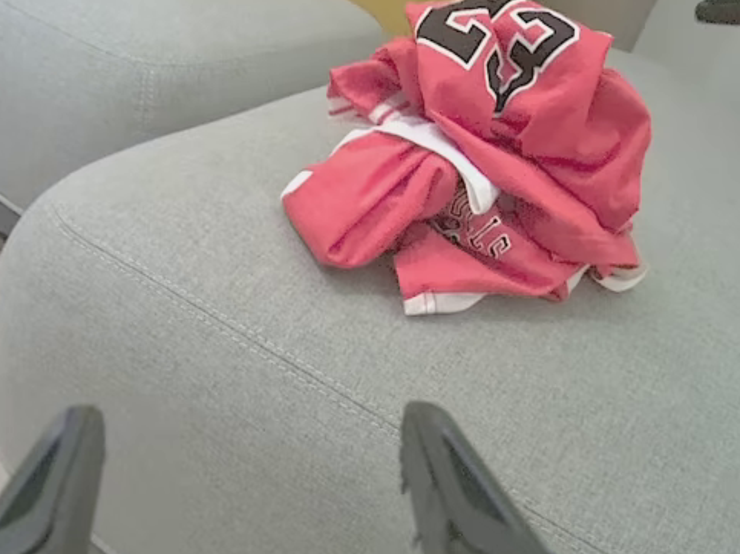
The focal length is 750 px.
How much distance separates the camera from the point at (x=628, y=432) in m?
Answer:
0.406 m
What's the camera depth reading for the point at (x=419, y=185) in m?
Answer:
0.436 m
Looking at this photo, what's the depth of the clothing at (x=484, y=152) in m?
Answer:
0.450 m
